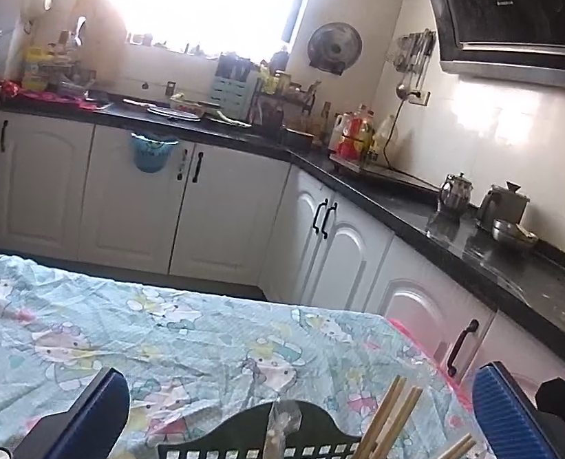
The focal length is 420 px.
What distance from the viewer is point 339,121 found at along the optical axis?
2.094 metres

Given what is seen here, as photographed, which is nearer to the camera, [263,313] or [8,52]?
[263,313]

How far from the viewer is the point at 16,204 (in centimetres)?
149.3

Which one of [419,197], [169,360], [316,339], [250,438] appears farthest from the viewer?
[419,197]

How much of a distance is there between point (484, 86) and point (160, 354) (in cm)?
158.2

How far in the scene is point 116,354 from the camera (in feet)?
1.638

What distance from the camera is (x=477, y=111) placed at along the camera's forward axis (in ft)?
5.089

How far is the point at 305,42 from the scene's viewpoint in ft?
7.030

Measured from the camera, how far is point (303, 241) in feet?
5.115

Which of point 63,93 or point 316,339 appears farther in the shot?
point 63,93

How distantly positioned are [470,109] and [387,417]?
5.254ft

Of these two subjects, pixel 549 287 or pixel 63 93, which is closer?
pixel 549 287

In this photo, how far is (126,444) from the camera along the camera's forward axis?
0.365 m

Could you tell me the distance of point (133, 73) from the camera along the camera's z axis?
1.971m

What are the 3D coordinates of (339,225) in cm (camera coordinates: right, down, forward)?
(17.9, -1.4, 132.8)

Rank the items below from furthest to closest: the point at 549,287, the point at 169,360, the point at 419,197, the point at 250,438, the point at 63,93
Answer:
the point at 63,93, the point at 419,197, the point at 549,287, the point at 169,360, the point at 250,438

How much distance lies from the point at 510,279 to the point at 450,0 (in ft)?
4.245

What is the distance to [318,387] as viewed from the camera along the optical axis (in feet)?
1.814

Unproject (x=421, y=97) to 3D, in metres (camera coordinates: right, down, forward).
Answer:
(0.670, -0.652, 1.926)

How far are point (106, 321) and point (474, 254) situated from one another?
726 millimetres

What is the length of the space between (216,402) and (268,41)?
210.1 cm

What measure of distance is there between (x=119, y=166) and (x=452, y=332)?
1337mm

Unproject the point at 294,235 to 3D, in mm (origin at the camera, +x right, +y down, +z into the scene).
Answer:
(45, 21, 1645)
